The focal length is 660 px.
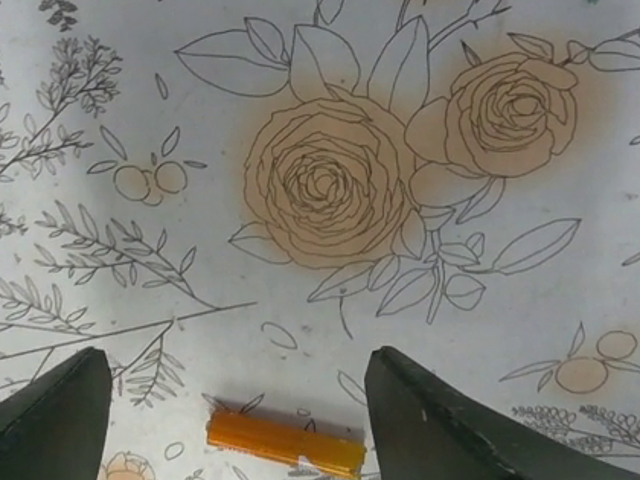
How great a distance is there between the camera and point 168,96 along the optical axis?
15.1cm

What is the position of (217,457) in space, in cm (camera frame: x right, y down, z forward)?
(-3.1, 6.5, 19.2)

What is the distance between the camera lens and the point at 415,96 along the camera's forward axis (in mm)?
146

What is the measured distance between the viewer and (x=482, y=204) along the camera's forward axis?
15.3cm

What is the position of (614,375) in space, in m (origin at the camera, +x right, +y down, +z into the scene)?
(0.070, 0.033, 0.166)

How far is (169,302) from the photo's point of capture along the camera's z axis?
0.173m

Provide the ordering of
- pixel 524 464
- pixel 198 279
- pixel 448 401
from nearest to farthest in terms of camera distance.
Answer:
pixel 524 464
pixel 448 401
pixel 198 279

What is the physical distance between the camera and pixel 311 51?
144 millimetres

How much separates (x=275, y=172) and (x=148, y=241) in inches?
1.52

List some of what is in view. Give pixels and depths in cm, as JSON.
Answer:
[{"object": "battery", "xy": [285, 442], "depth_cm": 18.2}]

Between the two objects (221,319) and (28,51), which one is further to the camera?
(221,319)

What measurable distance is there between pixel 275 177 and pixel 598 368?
0.296ft

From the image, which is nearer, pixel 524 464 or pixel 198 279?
pixel 524 464

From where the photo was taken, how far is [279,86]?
0.148 meters

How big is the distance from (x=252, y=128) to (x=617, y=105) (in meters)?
0.076

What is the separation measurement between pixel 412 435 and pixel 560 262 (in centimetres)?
6.5

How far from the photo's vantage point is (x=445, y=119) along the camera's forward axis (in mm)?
147

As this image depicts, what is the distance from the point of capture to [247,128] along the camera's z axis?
0.500ft
